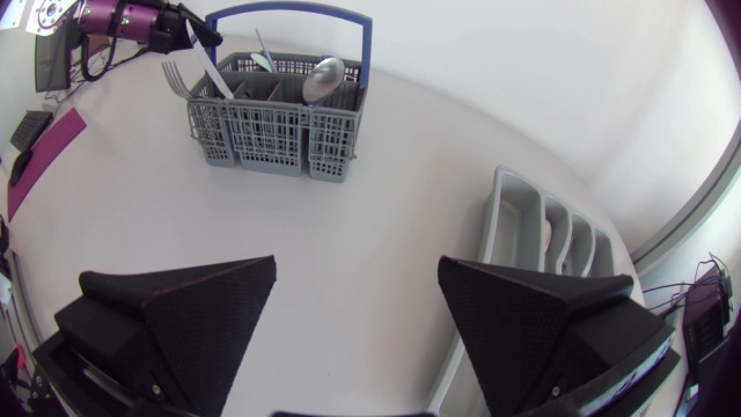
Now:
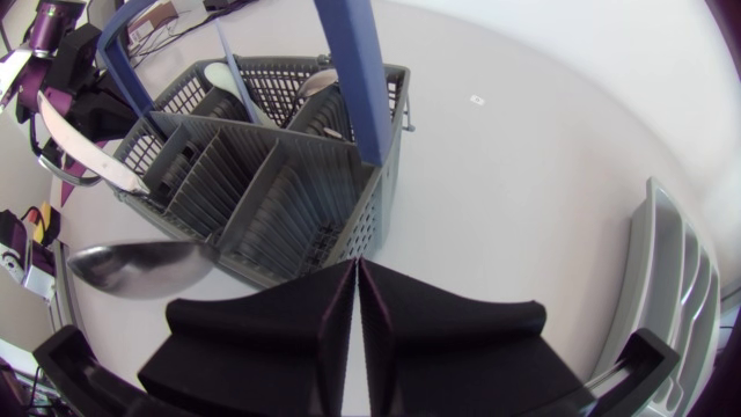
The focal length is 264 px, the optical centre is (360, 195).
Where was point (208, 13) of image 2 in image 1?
[139, 46]
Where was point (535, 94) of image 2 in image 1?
[398, 117]
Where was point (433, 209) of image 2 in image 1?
[302, 202]
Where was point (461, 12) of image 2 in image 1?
[349, 53]
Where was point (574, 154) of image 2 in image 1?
[427, 159]
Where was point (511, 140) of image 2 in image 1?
[368, 153]
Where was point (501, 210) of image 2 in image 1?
[355, 201]
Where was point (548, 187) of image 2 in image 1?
[397, 183]
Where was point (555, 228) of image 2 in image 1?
[402, 211]
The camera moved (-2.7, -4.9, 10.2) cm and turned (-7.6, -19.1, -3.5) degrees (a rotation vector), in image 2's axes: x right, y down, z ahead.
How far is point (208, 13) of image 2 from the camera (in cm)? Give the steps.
Same point in image 1: (139, 46)
Lens distortion: too large to triangulate
Depth ≈ 73.1 cm
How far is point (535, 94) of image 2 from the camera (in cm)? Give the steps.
Same point in image 1: (398, 117)
Lens distortion: too large to triangulate
Depth ≈ 31.3 cm
